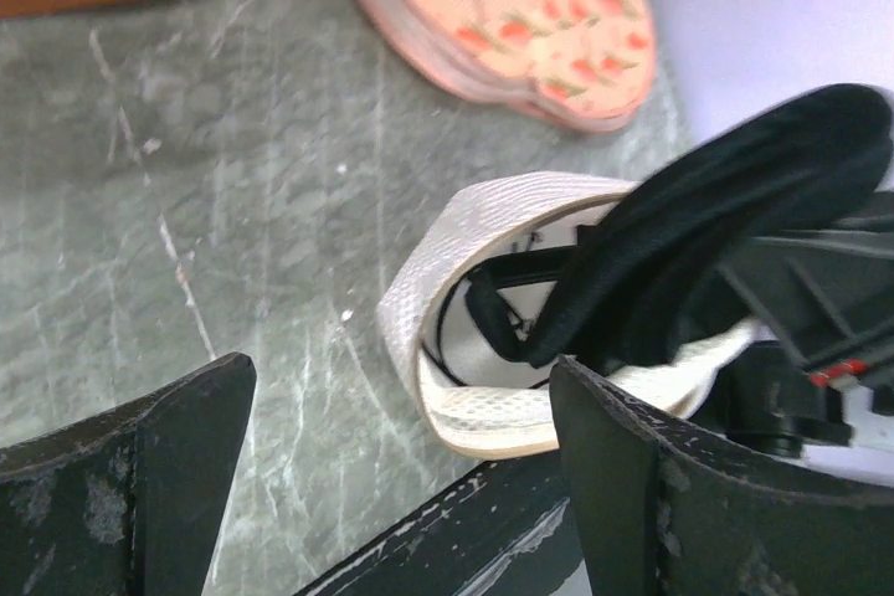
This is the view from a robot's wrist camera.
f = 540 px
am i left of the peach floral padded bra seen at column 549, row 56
Yep
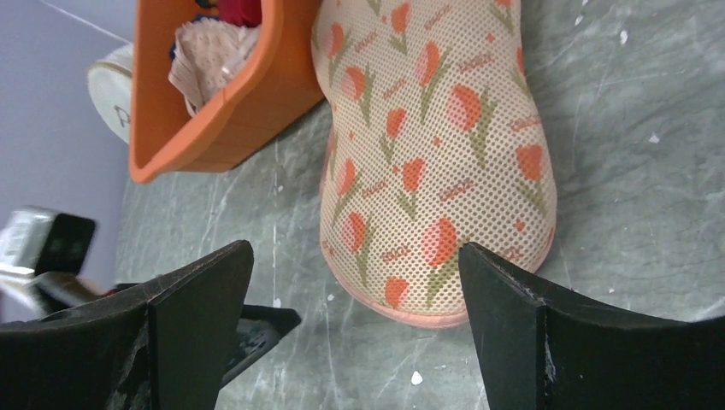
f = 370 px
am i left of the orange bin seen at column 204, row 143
Nope
